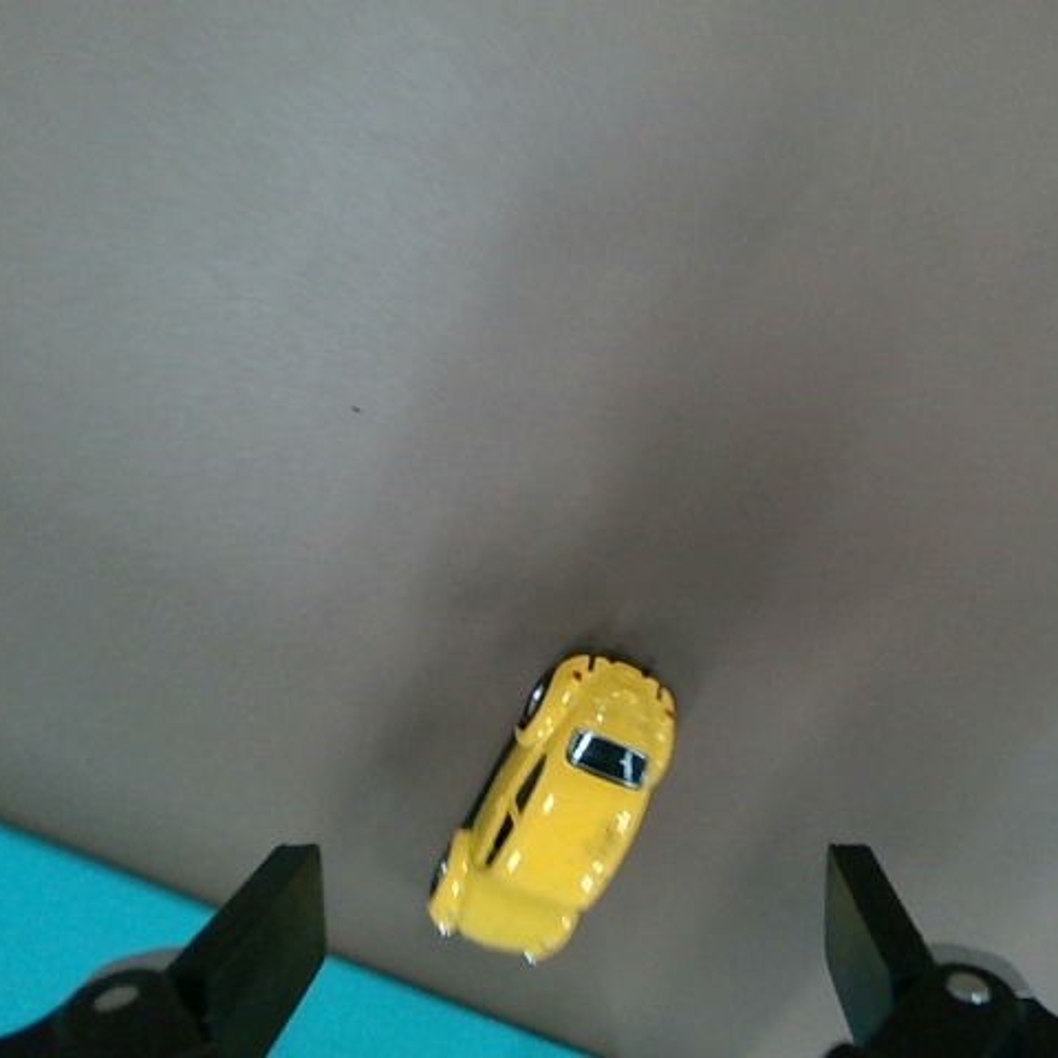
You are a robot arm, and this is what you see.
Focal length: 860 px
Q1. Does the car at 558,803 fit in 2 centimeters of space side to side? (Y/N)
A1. N

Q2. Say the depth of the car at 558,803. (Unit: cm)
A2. roughly 25.4 centimeters

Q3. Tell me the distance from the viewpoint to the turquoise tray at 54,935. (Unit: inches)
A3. roughly 9.0 inches

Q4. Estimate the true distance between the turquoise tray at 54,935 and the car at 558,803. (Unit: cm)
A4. roughly 13.9 centimeters

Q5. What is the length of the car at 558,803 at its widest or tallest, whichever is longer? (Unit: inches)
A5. roughly 4.1 inches

